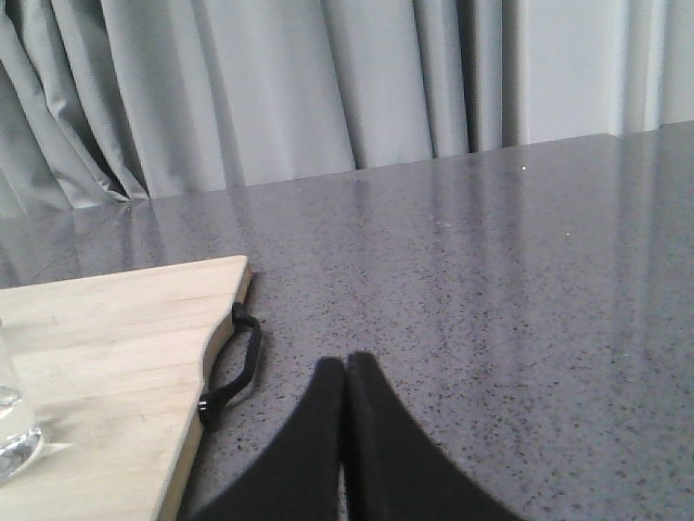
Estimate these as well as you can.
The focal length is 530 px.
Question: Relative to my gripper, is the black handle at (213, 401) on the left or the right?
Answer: left

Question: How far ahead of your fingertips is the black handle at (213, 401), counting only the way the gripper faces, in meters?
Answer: 0.123

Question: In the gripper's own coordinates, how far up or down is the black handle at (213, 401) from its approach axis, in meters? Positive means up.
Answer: -0.092

